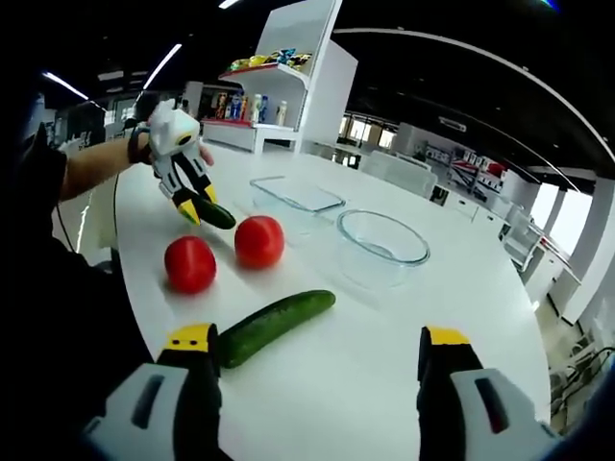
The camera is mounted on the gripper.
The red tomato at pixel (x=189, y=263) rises 2 inches from the work surface.
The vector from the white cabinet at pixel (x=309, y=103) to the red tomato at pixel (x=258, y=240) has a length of 48 inches.
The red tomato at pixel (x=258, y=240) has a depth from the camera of 10 inches.
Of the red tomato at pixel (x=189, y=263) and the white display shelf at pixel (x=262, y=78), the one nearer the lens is the red tomato.
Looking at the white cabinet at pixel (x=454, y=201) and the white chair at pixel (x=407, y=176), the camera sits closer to the white chair.
